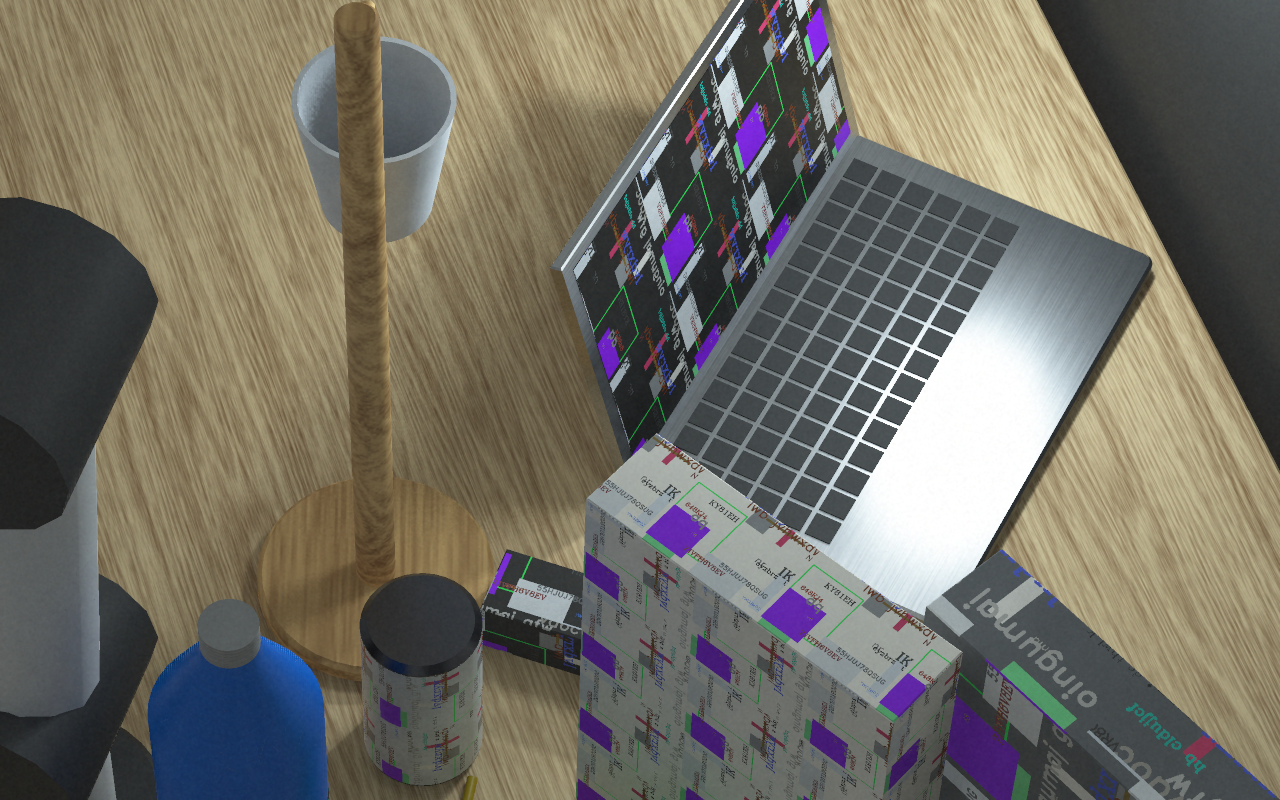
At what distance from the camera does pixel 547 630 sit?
248.1cm

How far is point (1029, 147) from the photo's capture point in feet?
8.997

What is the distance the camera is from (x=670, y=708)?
7.530 ft

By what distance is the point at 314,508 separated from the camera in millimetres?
2553

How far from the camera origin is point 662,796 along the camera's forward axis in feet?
7.773

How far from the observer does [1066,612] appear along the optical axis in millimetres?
2201

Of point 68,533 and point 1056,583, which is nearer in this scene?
point 68,533

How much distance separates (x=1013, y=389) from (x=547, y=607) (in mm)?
325

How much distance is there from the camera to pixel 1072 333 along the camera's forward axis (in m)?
2.644

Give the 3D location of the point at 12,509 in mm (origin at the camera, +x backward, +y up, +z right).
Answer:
(-2051, -51, -290)

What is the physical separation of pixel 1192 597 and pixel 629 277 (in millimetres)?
374

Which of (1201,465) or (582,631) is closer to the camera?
(582,631)

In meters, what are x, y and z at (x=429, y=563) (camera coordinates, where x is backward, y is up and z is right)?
(-2.533, -0.093, -0.120)

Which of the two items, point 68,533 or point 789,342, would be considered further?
point 789,342

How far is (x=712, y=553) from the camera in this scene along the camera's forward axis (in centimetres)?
219.3

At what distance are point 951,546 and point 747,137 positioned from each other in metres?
0.268

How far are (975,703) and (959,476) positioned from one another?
379 mm

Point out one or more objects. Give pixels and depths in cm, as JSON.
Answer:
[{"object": "can", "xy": [422, 678], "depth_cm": 236.8}, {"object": "cup", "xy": [406, 131], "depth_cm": 235.9}]
